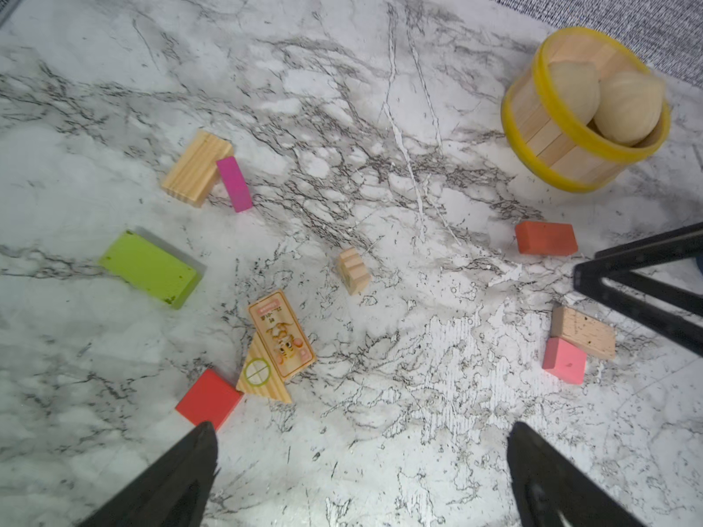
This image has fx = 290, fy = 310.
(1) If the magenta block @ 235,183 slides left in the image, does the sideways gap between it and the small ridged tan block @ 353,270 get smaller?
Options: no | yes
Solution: no
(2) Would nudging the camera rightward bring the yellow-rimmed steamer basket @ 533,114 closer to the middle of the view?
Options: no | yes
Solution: yes
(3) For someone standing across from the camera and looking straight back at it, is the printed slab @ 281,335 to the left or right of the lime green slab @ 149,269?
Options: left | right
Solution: left
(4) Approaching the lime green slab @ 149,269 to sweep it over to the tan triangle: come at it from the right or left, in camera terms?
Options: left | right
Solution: left
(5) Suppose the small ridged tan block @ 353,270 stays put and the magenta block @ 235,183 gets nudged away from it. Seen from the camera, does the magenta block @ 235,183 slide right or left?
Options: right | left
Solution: left
